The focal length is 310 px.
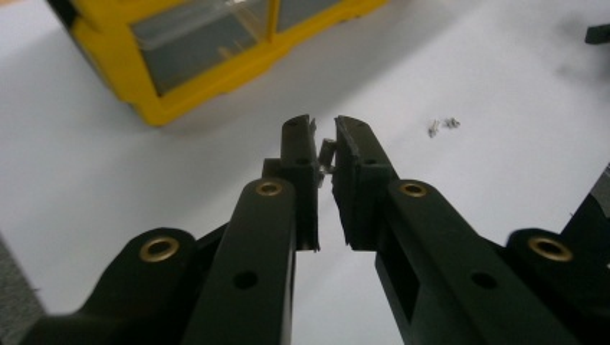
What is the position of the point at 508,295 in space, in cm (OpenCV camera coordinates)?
(3.3, 2.0, 5.1)

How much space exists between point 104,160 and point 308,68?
20.8 cm

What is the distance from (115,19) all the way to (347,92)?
0.709 feet

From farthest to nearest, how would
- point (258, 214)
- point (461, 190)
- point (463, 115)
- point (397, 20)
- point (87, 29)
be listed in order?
point (397, 20), point (463, 115), point (461, 190), point (87, 29), point (258, 214)

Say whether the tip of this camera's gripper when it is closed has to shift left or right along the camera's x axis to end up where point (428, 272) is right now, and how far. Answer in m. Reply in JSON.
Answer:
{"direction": "right", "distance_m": 0.019}

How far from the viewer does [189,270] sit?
0.06 m

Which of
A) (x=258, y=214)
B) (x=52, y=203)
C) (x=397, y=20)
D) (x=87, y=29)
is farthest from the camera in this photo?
(x=397, y=20)

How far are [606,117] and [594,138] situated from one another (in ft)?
0.15

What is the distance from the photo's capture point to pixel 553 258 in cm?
6.2

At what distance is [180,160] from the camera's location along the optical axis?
265 mm

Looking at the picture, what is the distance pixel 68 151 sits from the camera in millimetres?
250

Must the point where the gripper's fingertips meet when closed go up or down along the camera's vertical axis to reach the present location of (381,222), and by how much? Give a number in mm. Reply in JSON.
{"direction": "down", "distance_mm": 19}

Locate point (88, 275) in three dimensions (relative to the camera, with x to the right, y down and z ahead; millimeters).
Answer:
(-155, 73, 221)

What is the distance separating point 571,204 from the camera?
329 mm

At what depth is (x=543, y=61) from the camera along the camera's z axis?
40.5 centimetres

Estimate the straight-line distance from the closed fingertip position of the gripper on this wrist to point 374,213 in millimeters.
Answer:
28

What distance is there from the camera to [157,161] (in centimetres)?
26.1

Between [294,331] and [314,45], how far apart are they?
28.0cm

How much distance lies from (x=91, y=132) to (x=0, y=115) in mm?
70

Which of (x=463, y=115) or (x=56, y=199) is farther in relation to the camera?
(x=463, y=115)

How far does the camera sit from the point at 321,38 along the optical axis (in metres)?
0.35

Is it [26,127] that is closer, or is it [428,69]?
[26,127]

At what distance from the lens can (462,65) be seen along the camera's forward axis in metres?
0.37

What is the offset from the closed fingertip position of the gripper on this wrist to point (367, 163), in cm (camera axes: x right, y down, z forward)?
(1.3, 0.2, -1.7)

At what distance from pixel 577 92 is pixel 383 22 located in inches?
10.48

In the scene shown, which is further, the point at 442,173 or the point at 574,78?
the point at 574,78

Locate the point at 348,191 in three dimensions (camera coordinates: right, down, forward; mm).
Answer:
(13, 6, 95)
